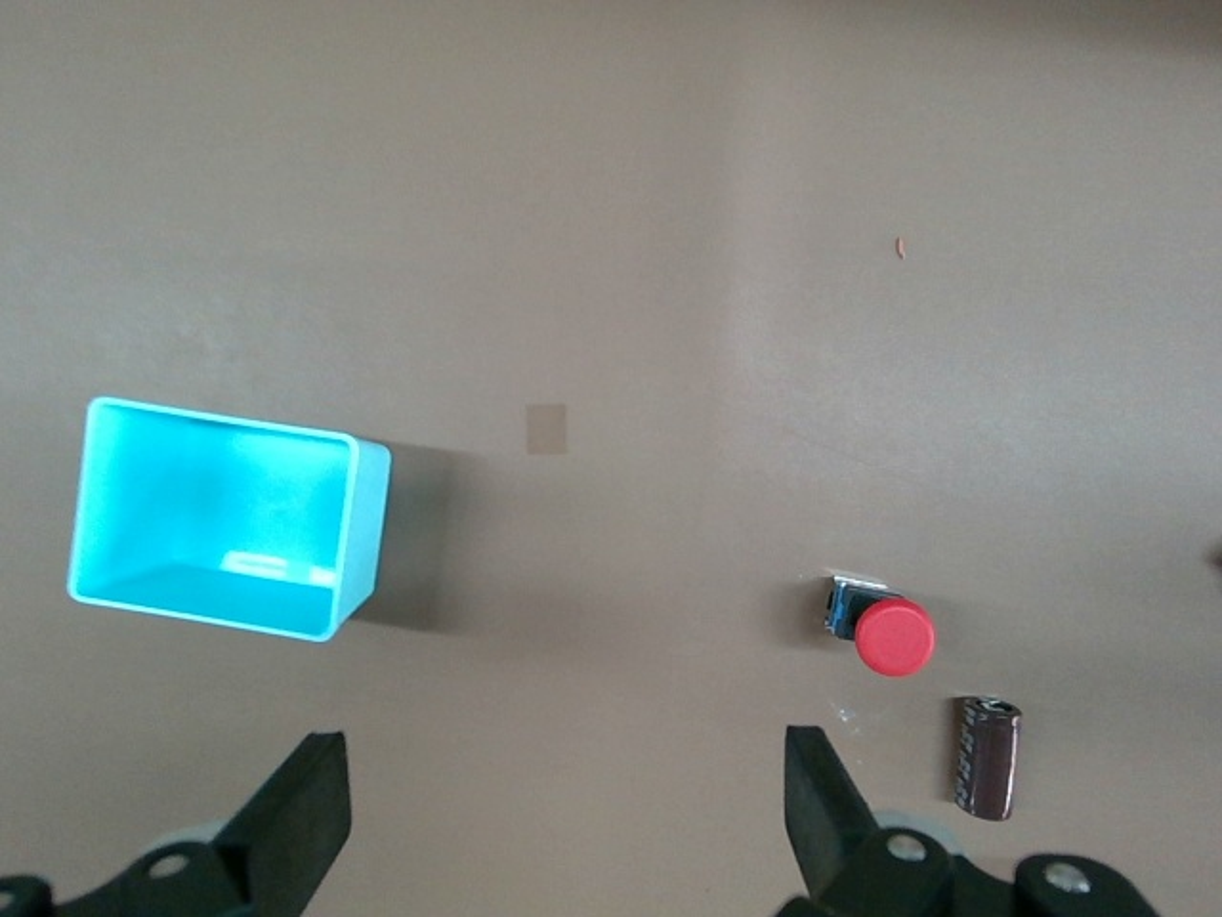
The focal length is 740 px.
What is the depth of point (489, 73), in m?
0.43
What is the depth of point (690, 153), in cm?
42.7
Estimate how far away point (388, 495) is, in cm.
44.5
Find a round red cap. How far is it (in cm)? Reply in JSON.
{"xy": [898, 639], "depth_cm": 35.8}
